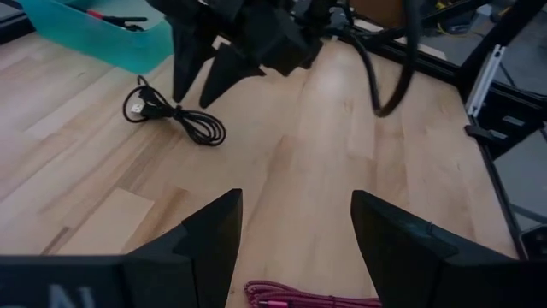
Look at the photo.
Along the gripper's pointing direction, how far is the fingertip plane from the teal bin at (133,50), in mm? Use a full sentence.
Depth-wise, along the approach, the teal bin at (133,50) lies in front of the fingers by 293 mm.
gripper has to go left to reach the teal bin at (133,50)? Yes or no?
Yes.
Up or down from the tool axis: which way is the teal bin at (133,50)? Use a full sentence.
For pointing at the teal bin at (133,50), the required vertical shift in gripper coordinates is up.
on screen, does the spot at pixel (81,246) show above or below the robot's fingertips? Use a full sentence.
In the image, the spot at pixel (81,246) is below the robot's fingertips.
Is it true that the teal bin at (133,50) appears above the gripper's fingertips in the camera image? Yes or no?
Yes.
